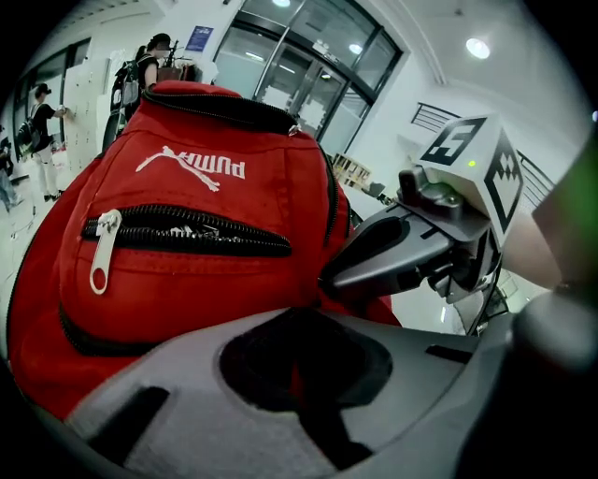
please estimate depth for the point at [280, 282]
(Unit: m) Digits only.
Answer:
0.09
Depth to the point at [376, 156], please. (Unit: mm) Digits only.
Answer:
3269
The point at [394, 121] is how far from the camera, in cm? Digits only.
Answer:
260
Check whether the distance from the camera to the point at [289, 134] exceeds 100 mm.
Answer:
yep
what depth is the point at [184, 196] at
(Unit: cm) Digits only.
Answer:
6
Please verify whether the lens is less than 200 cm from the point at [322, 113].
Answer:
nope
